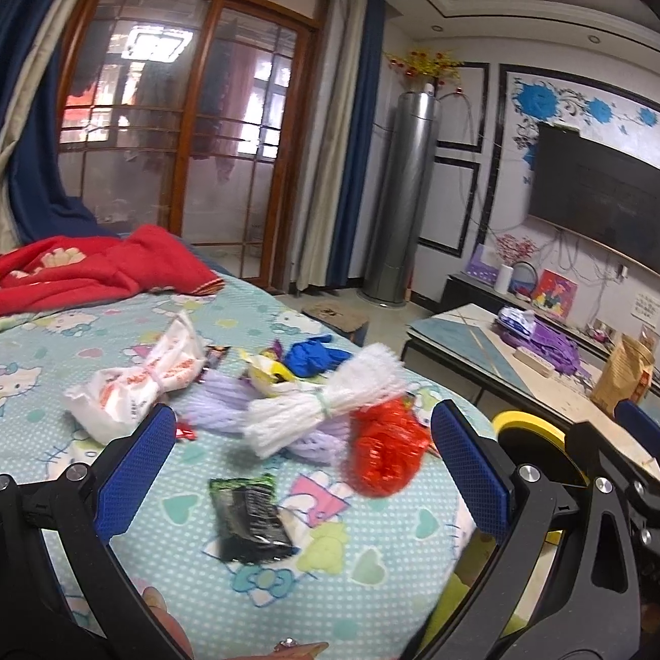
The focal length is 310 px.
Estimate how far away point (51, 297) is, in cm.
38.4
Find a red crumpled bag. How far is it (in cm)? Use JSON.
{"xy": [384, 450], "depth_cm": 22.4}
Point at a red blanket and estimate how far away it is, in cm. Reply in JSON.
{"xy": [46, 274], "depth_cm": 41.2}
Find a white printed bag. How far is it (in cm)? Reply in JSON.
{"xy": [143, 384], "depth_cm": 24.5}
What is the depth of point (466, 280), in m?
1.91
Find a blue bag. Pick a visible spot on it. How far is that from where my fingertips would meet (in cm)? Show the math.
Where the fingertips would meet: pixel (299, 405), depth ≈ 13.1 cm
Blue bag: pixel (313, 356), depth ≈ 38.6 cm
Forward = object depth - fingertip depth = 38.6 - 13.1 = 25.5 cm
Right of the fingertips ≈ 1.7 cm
Down from the fingertips ≈ 0.5 cm
Straight-line distance = √(forward² + right² + down²) = √(25.5² + 1.7² + 0.5²) = 25.6 cm
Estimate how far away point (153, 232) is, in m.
0.54
